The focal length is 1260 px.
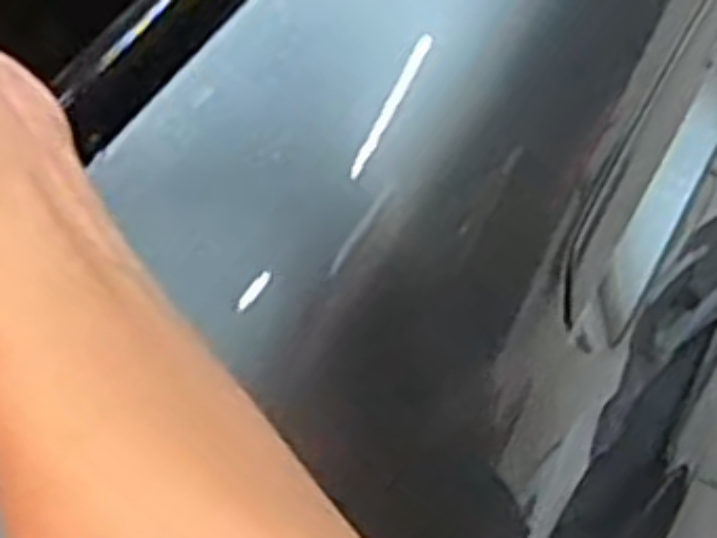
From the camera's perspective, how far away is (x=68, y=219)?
0.925 ft

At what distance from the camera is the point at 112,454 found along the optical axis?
244mm

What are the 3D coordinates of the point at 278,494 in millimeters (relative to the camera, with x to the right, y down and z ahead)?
(-16, 46, 256)

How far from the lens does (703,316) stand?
1.20 meters

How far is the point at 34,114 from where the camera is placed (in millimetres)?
303

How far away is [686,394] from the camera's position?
3.975ft

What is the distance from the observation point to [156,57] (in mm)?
526

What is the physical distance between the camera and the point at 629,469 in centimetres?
119.4

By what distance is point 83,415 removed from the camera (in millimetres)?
248

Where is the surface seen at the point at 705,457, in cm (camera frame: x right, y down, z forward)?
(43.5, 23.7, 153.1)

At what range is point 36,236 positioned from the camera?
0.895 ft

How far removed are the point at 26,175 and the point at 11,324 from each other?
4.0 centimetres

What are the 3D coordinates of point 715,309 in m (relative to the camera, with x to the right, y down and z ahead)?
(0.351, 0.040, 1.204)
